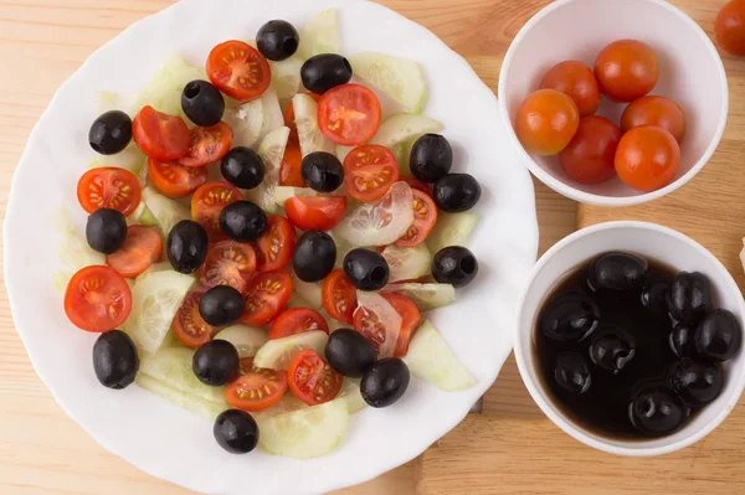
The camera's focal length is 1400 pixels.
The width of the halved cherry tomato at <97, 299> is 2.9 cm.
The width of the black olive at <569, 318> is 1.9 cm.
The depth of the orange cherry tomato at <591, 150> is 61.8 cm.
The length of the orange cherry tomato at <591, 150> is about 3.1 cm.
